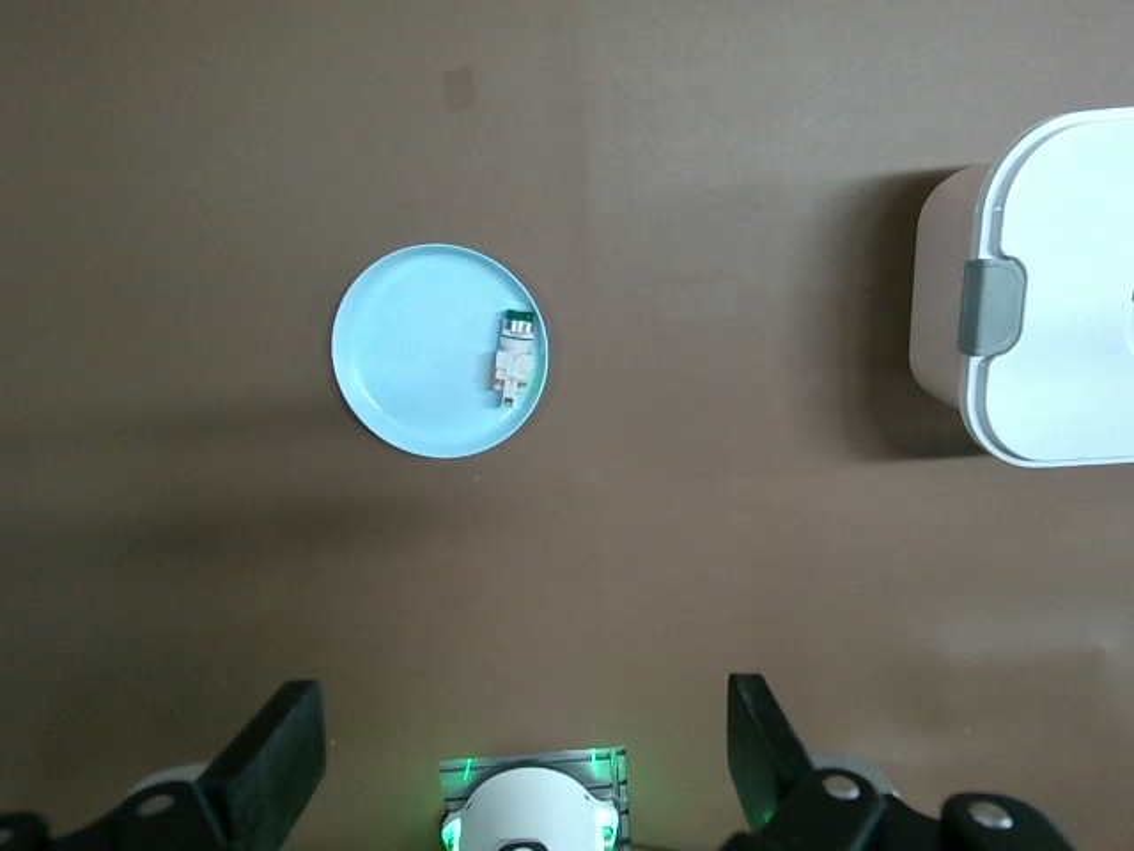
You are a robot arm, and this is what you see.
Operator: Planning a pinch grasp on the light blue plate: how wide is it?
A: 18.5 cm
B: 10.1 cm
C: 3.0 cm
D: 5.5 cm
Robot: A
